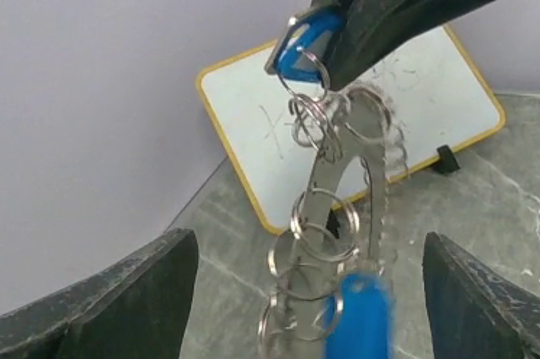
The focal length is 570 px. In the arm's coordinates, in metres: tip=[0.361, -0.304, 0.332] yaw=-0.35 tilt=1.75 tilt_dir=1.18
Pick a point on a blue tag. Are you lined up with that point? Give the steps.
Blue tag: at (356, 352)
Going straight down, the gripper lands at: (362, 322)
Error right in the picture ≈ -0.003 m
Error up in the picture ≈ -0.005 m
Picture right, in the arm's axes = (cos(yaw), sin(yaw)) = (cos(-0.35), sin(-0.35)) = (0.939, -0.343)
Picture up, in the arm's axes = (-sin(yaw), cos(yaw)) = (0.343, 0.939)
Move = error right × picture right + error up × picture up = -0.003 × (0.939, -0.343) + (-0.005) × (0.343, 0.939) = (-0.005, -0.004) m
Goal = tip + move = (0.361, -0.304) + (-0.005, -0.004) = (0.356, -0.308) m
Distance to move = √((-0.005)² + (-0.004)²) = 0.006 m
Lined up (within 0.02 m)? 0.006 < 0.02, so yes
